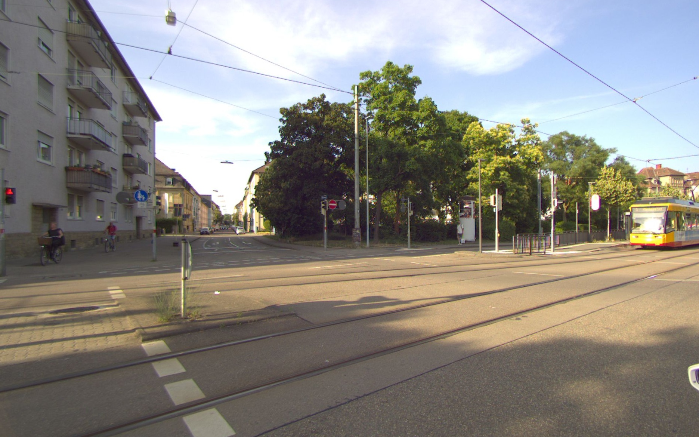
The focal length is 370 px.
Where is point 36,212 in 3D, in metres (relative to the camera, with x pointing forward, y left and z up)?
(19.23, 16.37, 0.30)

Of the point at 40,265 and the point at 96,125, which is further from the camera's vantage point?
the point at 96,125

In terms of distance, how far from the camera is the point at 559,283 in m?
9.08

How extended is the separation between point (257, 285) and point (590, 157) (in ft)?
182

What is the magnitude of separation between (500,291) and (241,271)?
7.55 meters

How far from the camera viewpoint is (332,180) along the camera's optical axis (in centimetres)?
3179

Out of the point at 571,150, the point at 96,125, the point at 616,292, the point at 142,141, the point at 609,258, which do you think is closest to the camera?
the point at 616,292

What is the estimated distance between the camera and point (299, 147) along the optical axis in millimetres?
27418

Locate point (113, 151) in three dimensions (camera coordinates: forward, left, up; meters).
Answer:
(32.45, 20.79, 5.63)

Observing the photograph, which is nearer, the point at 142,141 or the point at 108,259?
the point at 108,259

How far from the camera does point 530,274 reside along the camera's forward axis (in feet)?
34.2

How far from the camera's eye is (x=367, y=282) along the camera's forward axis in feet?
29.5

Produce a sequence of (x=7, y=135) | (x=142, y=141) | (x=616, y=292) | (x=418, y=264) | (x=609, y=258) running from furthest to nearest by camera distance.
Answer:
(x=142, y=141)
(x=7, y=135)
(x=609, y=258)
(x=418, y=264)
(x=616, y=292)

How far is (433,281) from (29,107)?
21.9 meters

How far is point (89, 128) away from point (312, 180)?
1539 cm

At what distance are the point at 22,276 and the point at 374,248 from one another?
15775 millimetres

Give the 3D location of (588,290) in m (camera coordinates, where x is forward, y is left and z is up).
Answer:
(8.04, -5.25, -1.52)

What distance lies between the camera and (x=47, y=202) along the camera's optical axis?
19360 millimetres

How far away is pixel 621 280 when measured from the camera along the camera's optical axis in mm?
9496

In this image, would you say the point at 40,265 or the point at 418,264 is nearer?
the point at 418,264

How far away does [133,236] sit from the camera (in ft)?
128

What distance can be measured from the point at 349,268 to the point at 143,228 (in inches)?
1577

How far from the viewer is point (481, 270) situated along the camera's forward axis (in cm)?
1132
